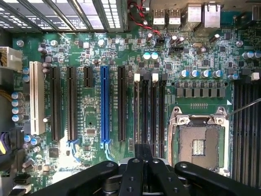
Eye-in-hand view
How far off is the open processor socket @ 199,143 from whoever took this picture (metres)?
0.20 m
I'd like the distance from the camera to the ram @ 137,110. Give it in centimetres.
20 cm
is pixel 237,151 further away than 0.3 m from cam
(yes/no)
no
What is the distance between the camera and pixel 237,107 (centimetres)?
19 cm
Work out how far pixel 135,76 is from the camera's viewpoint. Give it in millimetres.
181 mm
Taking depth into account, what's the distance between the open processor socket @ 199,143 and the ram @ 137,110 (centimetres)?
9 cm
